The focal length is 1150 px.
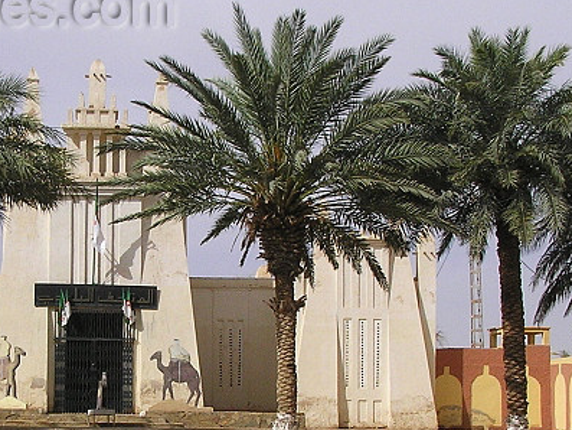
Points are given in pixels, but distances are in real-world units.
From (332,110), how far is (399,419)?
37.6 ft

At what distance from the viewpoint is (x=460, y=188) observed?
23845 mm

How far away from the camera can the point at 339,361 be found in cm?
3140

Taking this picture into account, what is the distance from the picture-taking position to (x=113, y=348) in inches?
1216

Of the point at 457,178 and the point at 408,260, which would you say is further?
the point at 408,260

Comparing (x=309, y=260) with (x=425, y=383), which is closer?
(x=309, y=260)

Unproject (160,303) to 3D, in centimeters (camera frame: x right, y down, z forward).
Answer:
(-340, 240, 3104)

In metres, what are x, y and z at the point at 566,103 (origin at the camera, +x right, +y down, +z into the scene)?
(5.55, -2.20, 23.53)

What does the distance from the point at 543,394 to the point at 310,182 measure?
15.7m

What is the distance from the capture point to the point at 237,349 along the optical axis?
3349cm

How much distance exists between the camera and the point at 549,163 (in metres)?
22.8

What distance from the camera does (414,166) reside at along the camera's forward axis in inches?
900

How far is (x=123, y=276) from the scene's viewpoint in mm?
31088

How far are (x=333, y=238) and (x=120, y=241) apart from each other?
9.62 m

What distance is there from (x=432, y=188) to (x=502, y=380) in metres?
11.5

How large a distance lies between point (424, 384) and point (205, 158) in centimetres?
1185

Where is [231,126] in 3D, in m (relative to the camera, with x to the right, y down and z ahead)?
(-1.07, -1.72, 22.58)

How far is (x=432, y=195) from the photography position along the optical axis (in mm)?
21983

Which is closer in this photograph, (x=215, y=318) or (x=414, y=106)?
(x=414, y=106)

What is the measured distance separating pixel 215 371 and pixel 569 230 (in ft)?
41.6

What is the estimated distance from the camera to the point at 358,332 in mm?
31721
